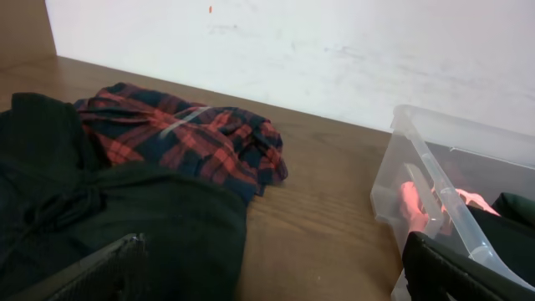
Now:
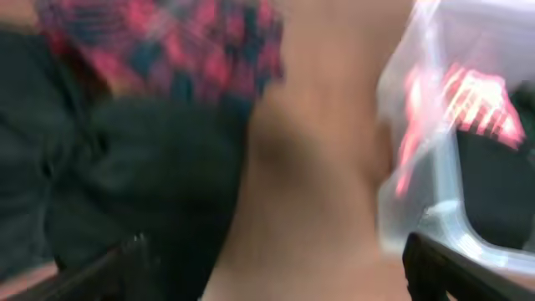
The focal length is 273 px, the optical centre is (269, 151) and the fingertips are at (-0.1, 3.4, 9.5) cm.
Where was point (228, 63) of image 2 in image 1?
[235, 157]
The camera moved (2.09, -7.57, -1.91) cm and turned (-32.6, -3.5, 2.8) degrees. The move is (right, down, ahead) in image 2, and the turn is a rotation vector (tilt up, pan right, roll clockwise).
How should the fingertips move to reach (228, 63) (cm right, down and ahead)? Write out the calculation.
In image 1: (235, 157)
Lens distortion: small
Without the rotation = (235, 157) rotated by (32.6, 3.5, -2.8) degrees = (244, -13)
Disparity in y = -13 − 63 = -76 px
Pixels from centre = -13 − 151 = -164 px
Depth = (focal length × move down − pixels from centre × move ahead) ÷ disparity = (273 × (-7.57) − (-164) × (-1.91)) ÷ (-76) = (-2066.61 − 313.24) ÷ (-76) = -2379.85 ÷ (-76) = 31.3 cm
Right of the camera = (x − centre x) × depth ÷ focal length = (228 − 269) × 31.3 ÷ 273 = -4.7 cm
Down from the camera = (y − centre y) × depth ÷ focal length = (63 − 151) × 31.3 ÷ 273 = -10.1 cm
From the fingertips = (right, down, depth) − fingertips = (-4.7, -10.1, 31.3) − (-0.1, 3.4, 9.5) = (-4.6, -13.5, 21.8) cm
Between the fingers? no
